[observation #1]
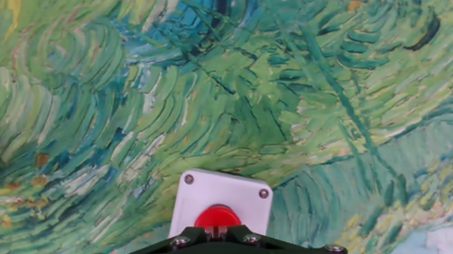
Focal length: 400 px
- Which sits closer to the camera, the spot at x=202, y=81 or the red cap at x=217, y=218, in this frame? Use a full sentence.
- Out of the spot at x=202, y=81 and the red cap at x=217, y=218, closest to the camera is the red cap at x=217, y=218.
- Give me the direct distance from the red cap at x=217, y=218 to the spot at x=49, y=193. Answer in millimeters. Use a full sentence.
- From the red cap at x=217, y=218 to the spot at x=49, y=193 it is 194 millimeters.
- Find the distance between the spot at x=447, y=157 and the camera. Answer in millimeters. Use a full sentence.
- Along the camera's viewing axis, the spot at x=447, y=157 is 370 millimeters out.
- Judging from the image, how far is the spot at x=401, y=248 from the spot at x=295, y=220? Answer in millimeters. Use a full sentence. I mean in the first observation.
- The estimated distance from the spot at x=295, y=220 to the spot at x=401, y=248 is 96 millimeters.
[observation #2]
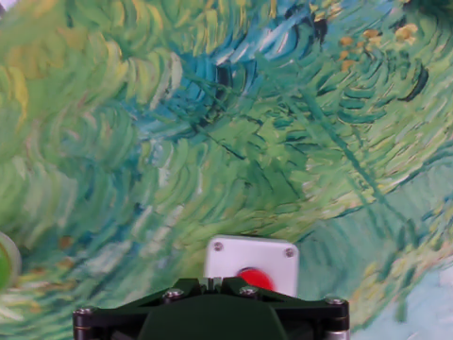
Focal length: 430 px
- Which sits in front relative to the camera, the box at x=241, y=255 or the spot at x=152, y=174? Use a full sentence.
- Between the box at x=241, y=255 and the spot at x=152, y=174, the one that comes first in depth is the box at x=241, y=255.
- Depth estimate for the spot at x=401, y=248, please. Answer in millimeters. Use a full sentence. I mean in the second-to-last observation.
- The camera sees the spot at x=401, y=248 at a depth of 368 millimeters.
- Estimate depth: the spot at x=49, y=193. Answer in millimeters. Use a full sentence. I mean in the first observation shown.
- The distance between the lens and the spot at x=49, y=193 is 382 millimeters.
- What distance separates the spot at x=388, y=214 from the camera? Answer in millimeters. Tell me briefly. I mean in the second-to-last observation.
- The spot at x=388, y=214 sits 370 millimeters from the camera.
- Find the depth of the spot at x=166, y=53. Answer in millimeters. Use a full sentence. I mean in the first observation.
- From where the picture was taken, the spot at x=166, y=53 is about 384 millimeters away.
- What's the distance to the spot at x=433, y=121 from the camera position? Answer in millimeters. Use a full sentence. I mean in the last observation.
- The camera sees the spot at x=433, y=121 at a depth of 423 millimeters.
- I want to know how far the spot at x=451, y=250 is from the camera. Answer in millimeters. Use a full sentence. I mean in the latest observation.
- The z-distance from the camera to the spot at x=451, y=250 is 414 millimeters.
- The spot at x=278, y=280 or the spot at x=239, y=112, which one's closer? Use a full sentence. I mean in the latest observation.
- The nearer to the camera, of the spot at x=239, y=112 and the spot at x=278, y=280, is the spot at x=278, y=280.
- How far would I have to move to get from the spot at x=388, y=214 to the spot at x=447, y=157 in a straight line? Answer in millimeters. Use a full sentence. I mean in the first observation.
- The 3D distance between the spot at x=388, y=214 and the spot at x=447, y=157 comes to 74 millimeters.
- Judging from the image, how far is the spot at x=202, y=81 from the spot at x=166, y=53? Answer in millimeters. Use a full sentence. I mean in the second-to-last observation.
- Measured in 3D, the distance from the spot at x=202, y=81 to the spot at x=166, y=53 is 43 millimeters.
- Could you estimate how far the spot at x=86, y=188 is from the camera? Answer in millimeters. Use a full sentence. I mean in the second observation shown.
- Along the camera's viewing axis, the spot at x=86, y=188 is 415 millimeters out.
